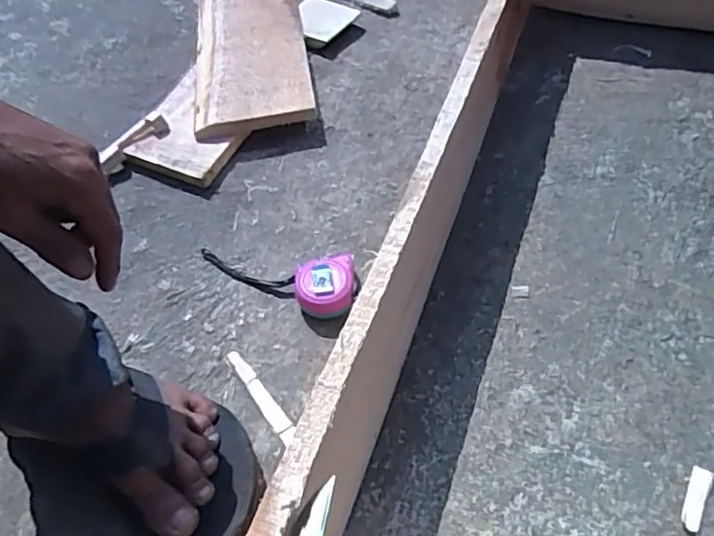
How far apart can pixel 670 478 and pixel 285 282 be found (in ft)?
1.254

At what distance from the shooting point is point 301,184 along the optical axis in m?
0.719

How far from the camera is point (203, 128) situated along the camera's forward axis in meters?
0.734

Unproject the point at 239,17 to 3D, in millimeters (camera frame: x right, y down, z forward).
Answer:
(-165, -353, 859)

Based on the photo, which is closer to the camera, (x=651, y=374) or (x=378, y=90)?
(x=651, y=374)

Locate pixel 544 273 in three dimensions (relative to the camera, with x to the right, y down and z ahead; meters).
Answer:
(0.189, 0.005, 0.616)

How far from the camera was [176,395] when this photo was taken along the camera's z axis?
53.8 centimetres

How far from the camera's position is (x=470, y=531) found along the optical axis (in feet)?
1.575

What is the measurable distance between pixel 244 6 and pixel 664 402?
73.4 centimetres

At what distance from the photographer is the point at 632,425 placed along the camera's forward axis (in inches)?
20.20

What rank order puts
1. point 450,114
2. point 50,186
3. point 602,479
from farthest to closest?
point 450,114 > point 602,479 > point 50,186

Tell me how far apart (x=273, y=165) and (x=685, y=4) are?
0.582 meters

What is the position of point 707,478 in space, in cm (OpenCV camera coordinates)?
(27.6, 16.5, 48.3)

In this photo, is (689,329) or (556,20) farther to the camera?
(556,20)

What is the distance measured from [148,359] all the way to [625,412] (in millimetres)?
435

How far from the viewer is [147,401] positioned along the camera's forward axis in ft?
1.693

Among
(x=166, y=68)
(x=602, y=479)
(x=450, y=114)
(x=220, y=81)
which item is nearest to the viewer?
(x=602, y=479)

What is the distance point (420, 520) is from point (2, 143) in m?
0.394

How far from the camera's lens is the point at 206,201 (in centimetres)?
71.3

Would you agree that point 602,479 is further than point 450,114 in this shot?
No

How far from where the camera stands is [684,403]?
0.522 meters

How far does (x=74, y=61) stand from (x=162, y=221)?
1.207 ft

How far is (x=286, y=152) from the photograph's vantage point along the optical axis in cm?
74.4
